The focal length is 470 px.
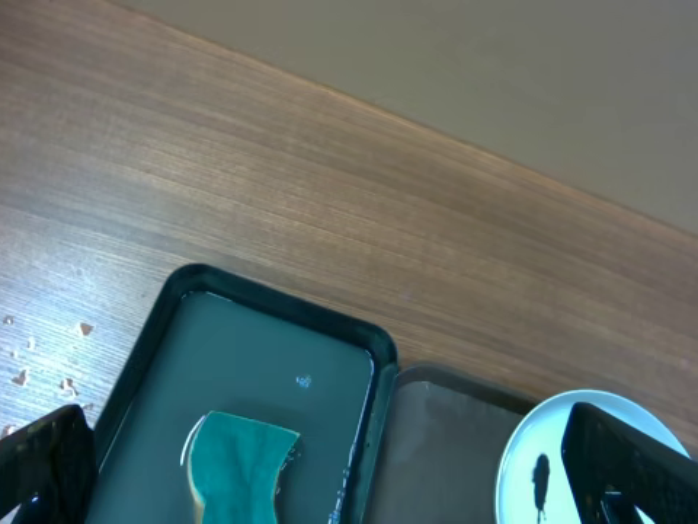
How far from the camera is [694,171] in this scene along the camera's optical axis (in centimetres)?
50.1

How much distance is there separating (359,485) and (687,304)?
41.2 cm

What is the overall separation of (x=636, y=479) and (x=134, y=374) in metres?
0.335

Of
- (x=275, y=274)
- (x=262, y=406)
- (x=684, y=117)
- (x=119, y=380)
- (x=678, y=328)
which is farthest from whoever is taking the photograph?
(x=678, y=328)

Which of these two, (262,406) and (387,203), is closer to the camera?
(262,406)

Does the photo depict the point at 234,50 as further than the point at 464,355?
Yes

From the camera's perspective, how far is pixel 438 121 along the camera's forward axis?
0.535 meters

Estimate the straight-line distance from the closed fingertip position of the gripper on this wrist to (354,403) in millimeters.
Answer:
296

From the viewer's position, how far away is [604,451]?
8.3 centimetres

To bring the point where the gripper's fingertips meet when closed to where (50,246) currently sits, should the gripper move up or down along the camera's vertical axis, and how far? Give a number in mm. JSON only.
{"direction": "up", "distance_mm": 46}

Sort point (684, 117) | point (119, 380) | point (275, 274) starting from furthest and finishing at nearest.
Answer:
1. point (684, 117)
2. point (275, 274)
3. point (119, 380)

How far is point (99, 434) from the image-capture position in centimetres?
30.8

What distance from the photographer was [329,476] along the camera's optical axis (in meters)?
0.351

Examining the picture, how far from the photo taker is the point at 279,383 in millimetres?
372

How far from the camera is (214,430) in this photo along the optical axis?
0.322m

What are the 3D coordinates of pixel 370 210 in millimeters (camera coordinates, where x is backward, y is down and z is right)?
(-470, -51, 20)

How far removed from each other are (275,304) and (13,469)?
31.9cm

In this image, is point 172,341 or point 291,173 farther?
point 291,173

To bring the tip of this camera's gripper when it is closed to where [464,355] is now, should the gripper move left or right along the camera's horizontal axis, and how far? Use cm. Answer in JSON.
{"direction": "right", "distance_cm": 10.8}

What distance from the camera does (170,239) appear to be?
0.405m

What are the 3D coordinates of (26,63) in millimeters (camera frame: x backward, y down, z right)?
(-448, -196, -318)

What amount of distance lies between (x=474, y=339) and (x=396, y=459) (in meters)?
0.132

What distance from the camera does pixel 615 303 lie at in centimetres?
49.5

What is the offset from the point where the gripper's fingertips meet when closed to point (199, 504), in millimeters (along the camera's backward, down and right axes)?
(-207, 124, -92)

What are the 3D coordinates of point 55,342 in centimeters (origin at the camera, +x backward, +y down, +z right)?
(-34.6, 6.1, -22.2)

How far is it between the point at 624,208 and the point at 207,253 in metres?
0.474

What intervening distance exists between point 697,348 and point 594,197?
19.0cm
